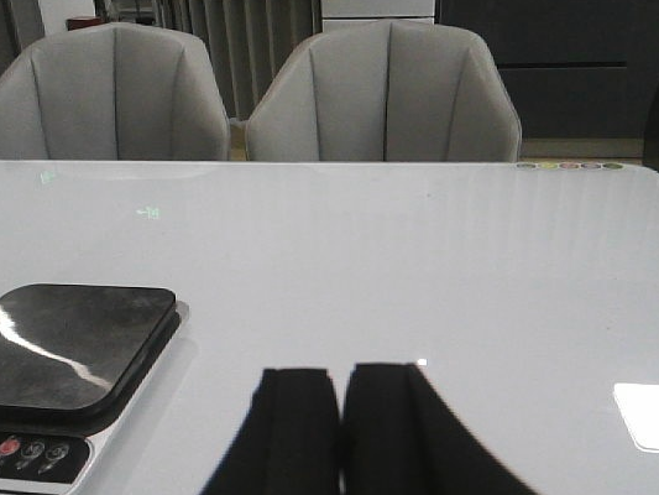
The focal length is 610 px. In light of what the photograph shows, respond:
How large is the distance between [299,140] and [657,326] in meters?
0.77

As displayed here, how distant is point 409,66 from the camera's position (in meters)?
1.12

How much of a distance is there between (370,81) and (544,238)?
0.62 m

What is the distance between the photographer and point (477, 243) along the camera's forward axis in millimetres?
618

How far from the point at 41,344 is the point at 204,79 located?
2.663 feet

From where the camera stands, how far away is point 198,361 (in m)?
0.44

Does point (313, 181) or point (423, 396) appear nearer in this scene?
point (423, 396)

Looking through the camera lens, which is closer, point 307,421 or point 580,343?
point 307,421

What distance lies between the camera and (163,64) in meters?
1.15

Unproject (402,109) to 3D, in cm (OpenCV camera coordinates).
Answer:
(13.6, -25.8, 113.9)

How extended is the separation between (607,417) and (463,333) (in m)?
0.12

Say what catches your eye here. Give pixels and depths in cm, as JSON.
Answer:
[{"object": "scale", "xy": [53, 352], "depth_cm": 39.7}]

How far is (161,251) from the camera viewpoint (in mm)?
622

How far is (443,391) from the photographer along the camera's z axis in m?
0.41

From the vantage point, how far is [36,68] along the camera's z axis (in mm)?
1165

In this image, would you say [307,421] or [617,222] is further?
[617,222]

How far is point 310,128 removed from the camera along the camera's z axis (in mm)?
1144

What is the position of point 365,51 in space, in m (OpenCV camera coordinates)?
(0.067, -0.368, 1.144)
